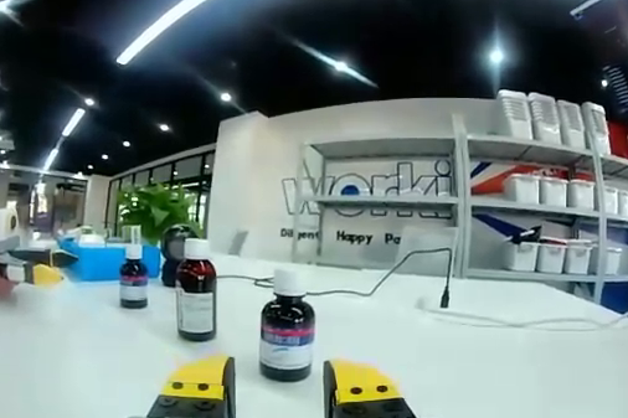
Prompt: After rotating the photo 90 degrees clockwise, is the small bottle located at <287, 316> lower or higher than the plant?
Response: Lower

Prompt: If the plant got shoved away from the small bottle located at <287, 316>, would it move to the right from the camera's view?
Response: No

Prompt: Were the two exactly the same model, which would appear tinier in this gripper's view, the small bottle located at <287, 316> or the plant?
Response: The plant

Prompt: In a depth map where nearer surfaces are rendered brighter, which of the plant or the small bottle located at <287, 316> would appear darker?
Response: The plant

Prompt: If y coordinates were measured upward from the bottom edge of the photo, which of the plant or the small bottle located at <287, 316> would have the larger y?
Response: The plant

